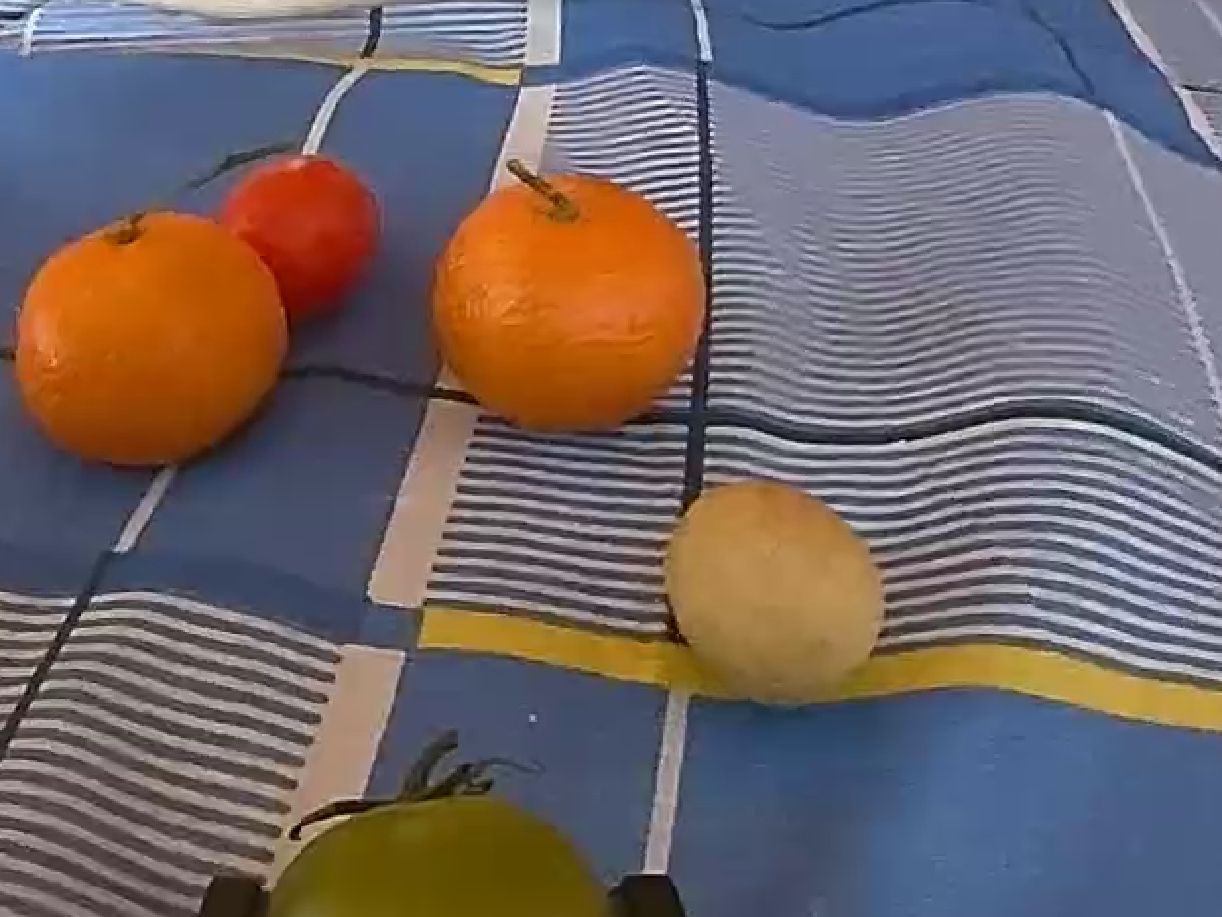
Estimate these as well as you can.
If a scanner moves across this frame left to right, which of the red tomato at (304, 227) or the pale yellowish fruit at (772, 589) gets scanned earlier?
The red tomato
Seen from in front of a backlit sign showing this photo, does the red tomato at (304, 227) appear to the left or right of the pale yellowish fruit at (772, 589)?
Left
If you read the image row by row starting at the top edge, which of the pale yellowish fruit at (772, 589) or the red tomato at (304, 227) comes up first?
The red tomato
